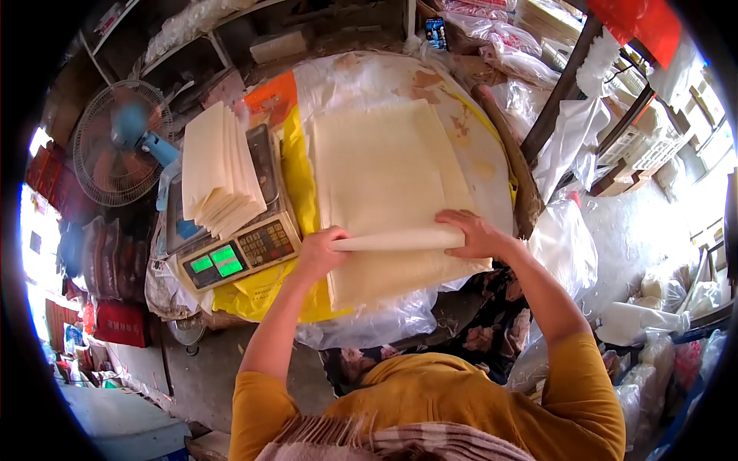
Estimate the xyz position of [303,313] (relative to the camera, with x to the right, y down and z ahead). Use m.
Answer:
(-0.164, 0.180, 0.442)

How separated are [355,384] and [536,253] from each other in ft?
2.365

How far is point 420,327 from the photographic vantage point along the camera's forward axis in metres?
0.494

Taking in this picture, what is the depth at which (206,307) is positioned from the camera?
1.507ft

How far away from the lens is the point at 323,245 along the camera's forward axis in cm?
37.9

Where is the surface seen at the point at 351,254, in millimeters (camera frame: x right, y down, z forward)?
(-60, 54, 441)

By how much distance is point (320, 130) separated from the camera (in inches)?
22.57

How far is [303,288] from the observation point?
1.186ft

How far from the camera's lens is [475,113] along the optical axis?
59.5 centimetres

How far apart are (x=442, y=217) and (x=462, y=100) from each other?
1.407 feet

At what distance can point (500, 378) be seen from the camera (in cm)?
43.3

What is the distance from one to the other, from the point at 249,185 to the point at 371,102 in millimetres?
419

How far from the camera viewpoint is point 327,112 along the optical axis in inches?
23.16

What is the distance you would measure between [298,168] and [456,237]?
381 mm

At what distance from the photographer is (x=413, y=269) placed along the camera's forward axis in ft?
1.507

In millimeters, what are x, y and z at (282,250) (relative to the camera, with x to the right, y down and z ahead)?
(-206, 50, 453)

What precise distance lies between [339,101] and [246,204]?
1.337 ft

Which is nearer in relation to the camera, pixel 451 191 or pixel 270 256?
pixel 270 256

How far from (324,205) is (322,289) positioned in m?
0.180
